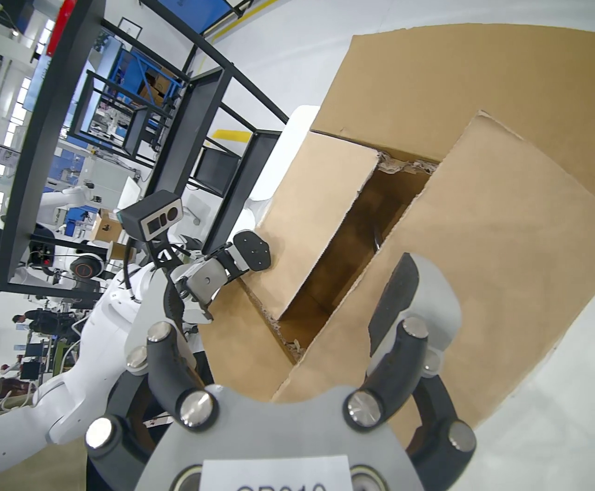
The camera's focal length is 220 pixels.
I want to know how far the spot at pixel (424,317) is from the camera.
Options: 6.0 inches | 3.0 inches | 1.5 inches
3.0 inches
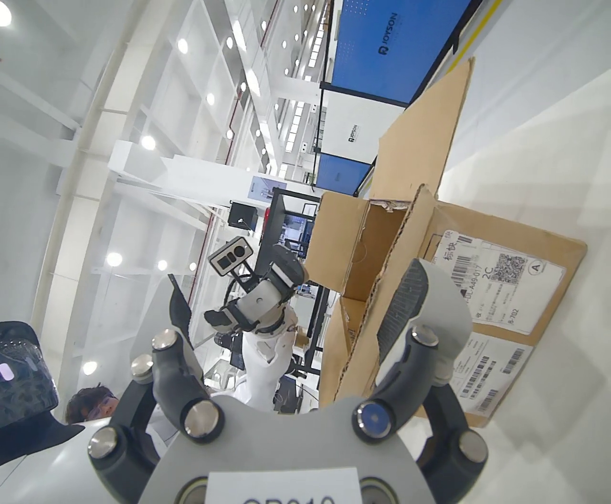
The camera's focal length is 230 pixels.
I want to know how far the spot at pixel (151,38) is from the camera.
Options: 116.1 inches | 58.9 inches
116.1 inches
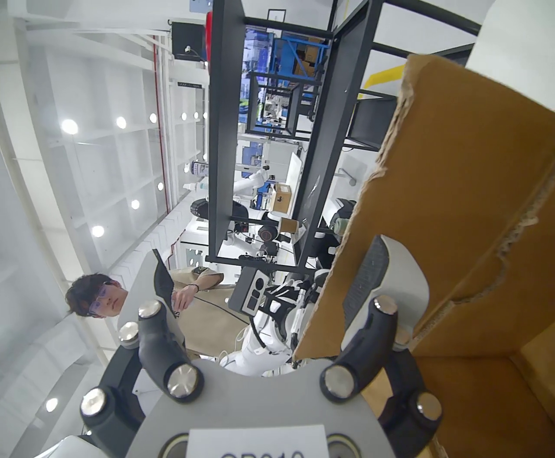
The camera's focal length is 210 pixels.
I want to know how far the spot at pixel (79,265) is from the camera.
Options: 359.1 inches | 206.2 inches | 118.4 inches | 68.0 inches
118.4 inches
